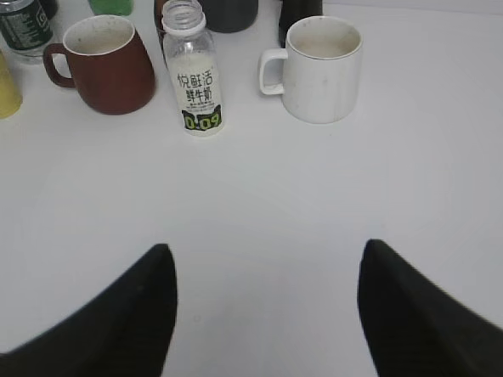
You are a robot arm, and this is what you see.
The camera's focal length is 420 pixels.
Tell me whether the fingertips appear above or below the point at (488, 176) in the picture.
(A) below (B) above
A
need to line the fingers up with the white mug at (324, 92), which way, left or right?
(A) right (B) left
A
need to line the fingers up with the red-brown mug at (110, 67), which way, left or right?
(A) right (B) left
B
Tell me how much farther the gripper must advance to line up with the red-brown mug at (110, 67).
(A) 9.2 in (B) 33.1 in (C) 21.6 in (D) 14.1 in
D
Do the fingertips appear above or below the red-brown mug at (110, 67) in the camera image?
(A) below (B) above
A
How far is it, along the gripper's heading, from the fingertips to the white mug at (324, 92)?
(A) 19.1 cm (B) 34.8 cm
B
